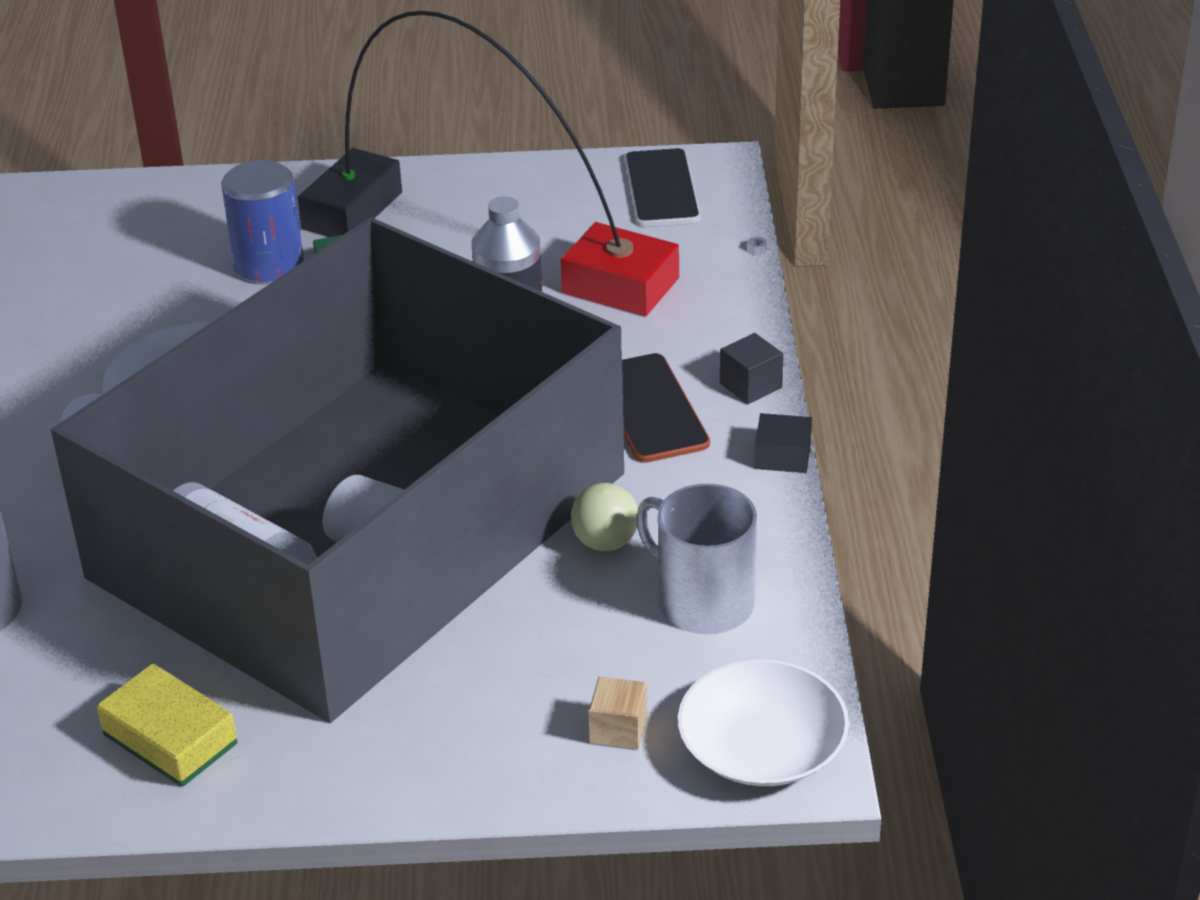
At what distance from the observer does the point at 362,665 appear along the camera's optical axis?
1.877 m

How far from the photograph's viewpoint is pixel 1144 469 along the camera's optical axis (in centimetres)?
187.4

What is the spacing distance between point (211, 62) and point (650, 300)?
2490mm

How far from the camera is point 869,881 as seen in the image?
288.5 centimetres

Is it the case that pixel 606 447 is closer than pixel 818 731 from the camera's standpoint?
No

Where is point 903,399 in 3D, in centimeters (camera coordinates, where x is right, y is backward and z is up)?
(49.0, -365.4, 8.1)

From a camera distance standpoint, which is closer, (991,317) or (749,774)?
(749,774)

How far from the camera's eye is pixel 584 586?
6.541 feet

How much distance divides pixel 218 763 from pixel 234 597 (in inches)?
5.34

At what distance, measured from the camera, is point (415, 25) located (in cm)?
465.9

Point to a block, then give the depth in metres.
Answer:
(618, 712), 1.818 metres

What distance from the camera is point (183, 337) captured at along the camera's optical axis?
7.471 ft

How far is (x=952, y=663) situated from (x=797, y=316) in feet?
3.602

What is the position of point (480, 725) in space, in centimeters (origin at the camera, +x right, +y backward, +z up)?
(-9.8, -186.6, -22.7)

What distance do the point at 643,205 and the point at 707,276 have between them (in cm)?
14.1

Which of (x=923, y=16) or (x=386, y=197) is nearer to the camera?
(x=386, y=197)

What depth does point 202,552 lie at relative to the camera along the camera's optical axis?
1.856 m

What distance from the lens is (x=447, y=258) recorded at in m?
2.102
